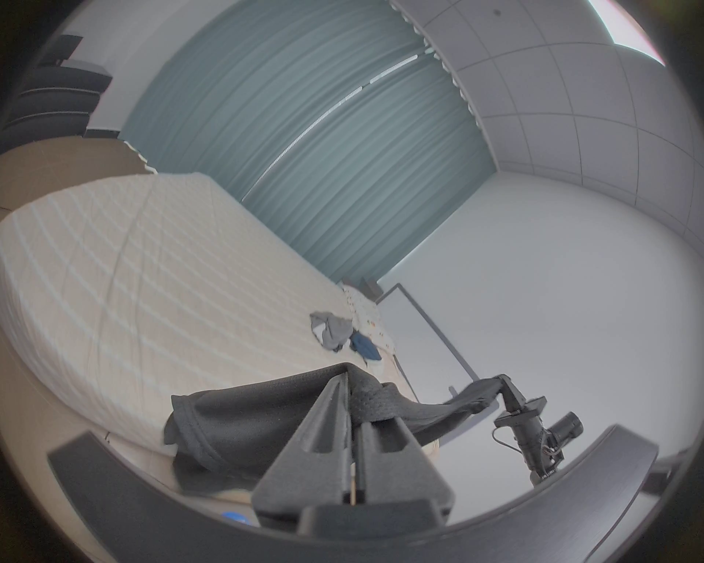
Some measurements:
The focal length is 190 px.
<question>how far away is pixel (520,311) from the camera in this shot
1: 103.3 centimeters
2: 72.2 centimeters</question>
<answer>1: 103.3 centimeters</answer>
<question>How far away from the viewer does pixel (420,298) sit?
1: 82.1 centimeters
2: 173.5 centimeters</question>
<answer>2: 173.5 centimeters</answer>
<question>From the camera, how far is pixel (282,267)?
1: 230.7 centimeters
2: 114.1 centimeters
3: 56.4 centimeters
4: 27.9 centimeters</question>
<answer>2: 114.1 centimeters</answer>
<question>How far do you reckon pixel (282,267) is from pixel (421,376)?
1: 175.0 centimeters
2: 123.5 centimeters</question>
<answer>2: 123.5 centimeters</answer>
